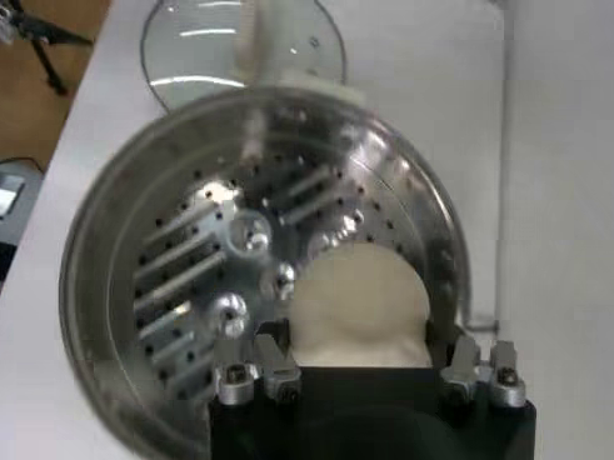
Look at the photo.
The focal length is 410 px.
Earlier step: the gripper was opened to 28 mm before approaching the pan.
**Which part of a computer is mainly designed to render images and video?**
The graphics card (GPU)

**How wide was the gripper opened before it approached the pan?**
It was opened to 28 mm.

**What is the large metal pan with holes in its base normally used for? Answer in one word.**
Steaming

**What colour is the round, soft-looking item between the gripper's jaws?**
Off-white

**Depth-wise, which is further back, the perforated steamer floor at pixel (203, 251) or the spot at pixel (34, 74)?**
The spot at pixel (34, 74)

**The spot at pixel (374, 44) is less than 1000 mm from camera, true?**
Yes

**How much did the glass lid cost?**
I can't tell the lid's price from a photo.

